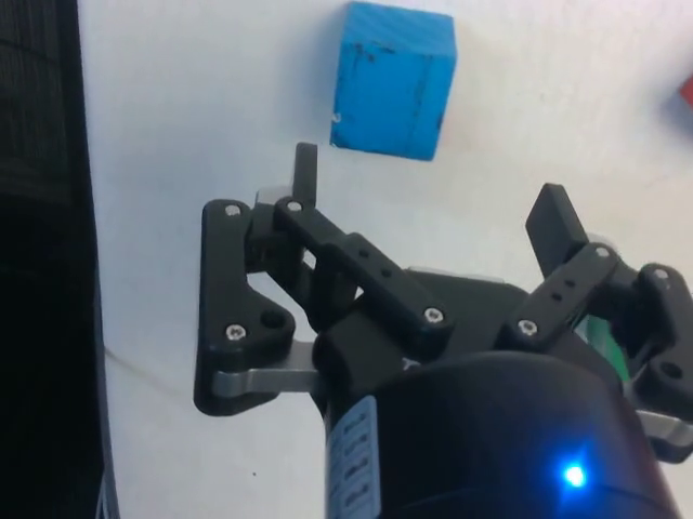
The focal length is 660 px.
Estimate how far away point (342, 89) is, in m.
0.29
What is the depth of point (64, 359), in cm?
113.7
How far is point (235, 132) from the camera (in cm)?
35.9
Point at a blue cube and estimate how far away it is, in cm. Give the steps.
Location: (397, 54)
Edges: (337, 72), (450, 89)
Size in pixels = √((450 - 337)² + (89 - 72)²) = 114 px
Physical size ≈ 4.9 cm
Distance from the camera = focal length · physical size / size in pixels = 660 · 4.9 / 114 = 28.4 cm
